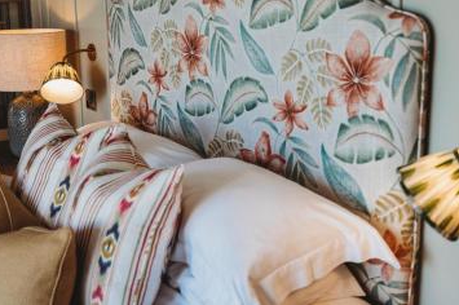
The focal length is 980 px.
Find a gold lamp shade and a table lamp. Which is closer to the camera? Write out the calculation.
Gold lamp shade: at (446, 190), depth ≈ 173.3 cm
Table lamp: at (21, 74), depth ≈ 332.3 cm
Compare the depths: 173.3 < 332.3
Closer: gold lamp shade
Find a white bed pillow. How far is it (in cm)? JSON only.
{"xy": [263, 235], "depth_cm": 199.2}
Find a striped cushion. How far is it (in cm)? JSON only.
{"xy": [102, 206], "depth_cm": 209.4}
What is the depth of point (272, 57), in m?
2.333
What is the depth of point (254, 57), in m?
2.391
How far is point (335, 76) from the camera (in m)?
2.167
